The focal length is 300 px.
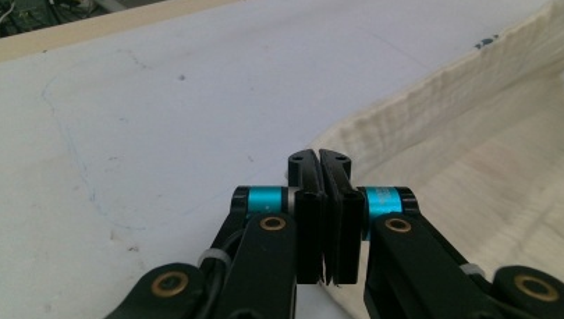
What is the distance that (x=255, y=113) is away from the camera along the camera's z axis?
0.228 metres

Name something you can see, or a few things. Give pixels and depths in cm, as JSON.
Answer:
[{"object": "cream cloth", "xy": [481, 153], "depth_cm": 21.7}]

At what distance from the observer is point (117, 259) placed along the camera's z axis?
0.155 meters

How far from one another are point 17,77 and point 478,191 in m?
0.349

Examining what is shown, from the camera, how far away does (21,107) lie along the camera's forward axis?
0.218 metres

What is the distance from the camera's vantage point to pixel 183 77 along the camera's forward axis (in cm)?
24.9

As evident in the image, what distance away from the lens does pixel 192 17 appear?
30.9cm

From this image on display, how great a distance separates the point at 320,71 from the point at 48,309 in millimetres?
240

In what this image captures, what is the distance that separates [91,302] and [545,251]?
0.804 ft

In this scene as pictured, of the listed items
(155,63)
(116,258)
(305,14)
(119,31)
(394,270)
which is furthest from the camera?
(305,14)

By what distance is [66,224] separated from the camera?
0.165 m

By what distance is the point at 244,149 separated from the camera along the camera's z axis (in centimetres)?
20.5

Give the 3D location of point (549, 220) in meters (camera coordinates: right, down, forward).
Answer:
(0.168, 0.038, 0.185)

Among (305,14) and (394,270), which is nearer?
(394,270)

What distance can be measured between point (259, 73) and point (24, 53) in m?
0.198

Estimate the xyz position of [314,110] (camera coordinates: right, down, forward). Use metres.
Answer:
(0.025, -0.038, 0.234)

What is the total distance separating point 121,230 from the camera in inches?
6.49

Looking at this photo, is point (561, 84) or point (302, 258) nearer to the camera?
point (302, 258)
